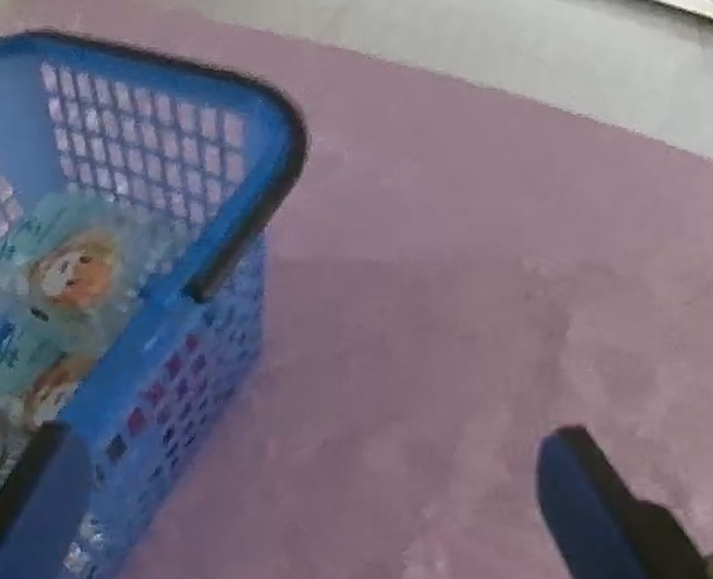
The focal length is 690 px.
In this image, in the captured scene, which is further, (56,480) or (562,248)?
(562,248)

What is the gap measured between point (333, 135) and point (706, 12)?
50.94 inches

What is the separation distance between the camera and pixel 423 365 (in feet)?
1.012

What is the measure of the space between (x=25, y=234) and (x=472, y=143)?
259 millimetres

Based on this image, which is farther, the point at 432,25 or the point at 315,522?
the point at 432,25

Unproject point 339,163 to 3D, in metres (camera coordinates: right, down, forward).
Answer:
(-0.010, -0.073, 0.388)

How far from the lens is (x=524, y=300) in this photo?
1.085 ft

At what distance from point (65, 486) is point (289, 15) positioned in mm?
1347

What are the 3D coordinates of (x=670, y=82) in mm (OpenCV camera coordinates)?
(619, -393, 1190)

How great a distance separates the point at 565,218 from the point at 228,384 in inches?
8.08

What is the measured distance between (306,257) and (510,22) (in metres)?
1.131

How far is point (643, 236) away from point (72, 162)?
0.993ft

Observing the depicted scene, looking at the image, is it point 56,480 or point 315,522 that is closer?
point 56,480

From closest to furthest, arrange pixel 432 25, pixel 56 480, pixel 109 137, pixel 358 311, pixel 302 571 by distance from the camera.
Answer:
1. pixel 56 480
2. pixel 302 571
3. pixel 109 137
4. pixel 358 311
5. pixel 432 25

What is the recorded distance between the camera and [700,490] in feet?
0.879

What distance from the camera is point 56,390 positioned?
0.842 feet

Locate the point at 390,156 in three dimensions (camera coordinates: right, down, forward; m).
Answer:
(0.020, -0.077, 0.393)

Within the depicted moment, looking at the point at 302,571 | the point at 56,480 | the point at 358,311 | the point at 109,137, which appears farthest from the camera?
the point at 358,311

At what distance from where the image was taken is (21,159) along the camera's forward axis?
29.4 centimetres

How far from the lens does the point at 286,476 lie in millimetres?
274

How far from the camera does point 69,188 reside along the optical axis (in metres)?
0.312

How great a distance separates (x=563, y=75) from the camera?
3.901ft

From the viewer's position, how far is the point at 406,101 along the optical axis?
1.393ft
